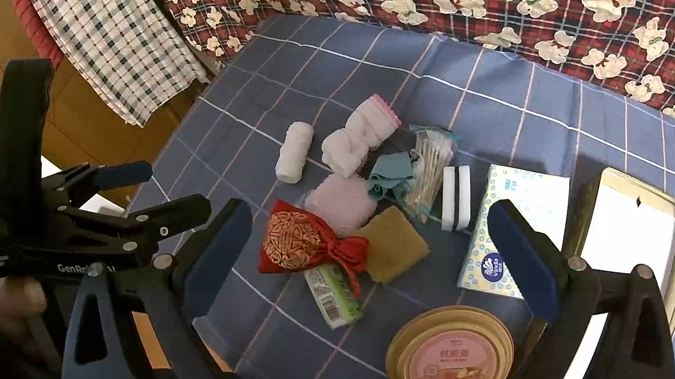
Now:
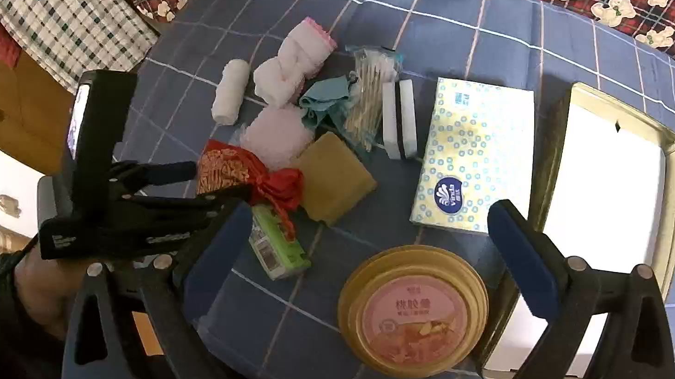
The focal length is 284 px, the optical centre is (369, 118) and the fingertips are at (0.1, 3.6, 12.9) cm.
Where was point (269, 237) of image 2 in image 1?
[333, 293]
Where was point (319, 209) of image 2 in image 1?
[381, 272]
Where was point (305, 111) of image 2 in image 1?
[372, 185]
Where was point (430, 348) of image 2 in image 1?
out of view
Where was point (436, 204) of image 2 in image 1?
[482, 274]
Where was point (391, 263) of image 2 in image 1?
[438, 319]
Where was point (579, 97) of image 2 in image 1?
[607, 178]
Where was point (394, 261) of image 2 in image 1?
[441, 318]
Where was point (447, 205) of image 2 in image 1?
[490, 276]
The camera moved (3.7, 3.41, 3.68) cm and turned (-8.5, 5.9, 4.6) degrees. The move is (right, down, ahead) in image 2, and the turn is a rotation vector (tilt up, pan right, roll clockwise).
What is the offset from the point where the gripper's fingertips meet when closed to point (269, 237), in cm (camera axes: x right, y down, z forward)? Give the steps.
Match in image 1: (333, 293)
Lens distortion: too large to triangulate
Estimated depth: about 21.1 cm
Right of the camera: about -8.3 cm
Down from the camera: about 9.9 cm
From the fingertips = (right, down, depth) - fingertips = (-8.3, 9.9, 21.1) - (0.1, 3.6, 12.9) = (-8.4, 6.3, 8.2) cm
Between the fingers? no
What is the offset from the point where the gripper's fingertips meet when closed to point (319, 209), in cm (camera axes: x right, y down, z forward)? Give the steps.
Match in image 1: (381, 272)
Lens distortion: too large to triangulate
Estimated depth: about 22.5 cm
Right of the camera: about -4.1 cm
Down from the camera: about 7.5 cm
From the fingertips = (right, down, depth) - fingertips = (-4.1, 7.5, 22.5) - (0.1, 3.6, 12.9) = (-4.2, 3.9, 9.6) cm
Between the fingers? no
